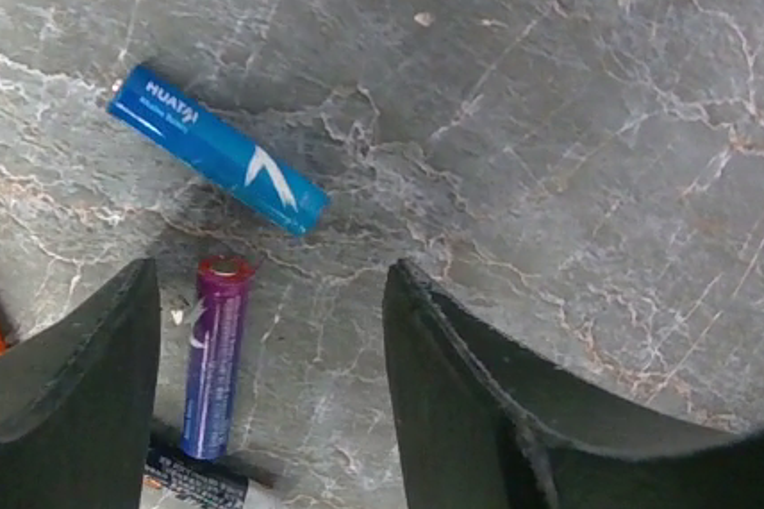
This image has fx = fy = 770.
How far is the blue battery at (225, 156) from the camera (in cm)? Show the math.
True span ≈ 4.2 cm
Endpoints: (122, 86), (316, 217)
Apparent span = √((316 − 122)² + (217 − 86)²) = 234 px
Distance from the camera = focal length × true span / apparent span = 770 × 4.2 / 234 = 13.8 cm
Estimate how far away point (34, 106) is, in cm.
13.9
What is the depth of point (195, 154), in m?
0.137
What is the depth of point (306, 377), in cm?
16.6
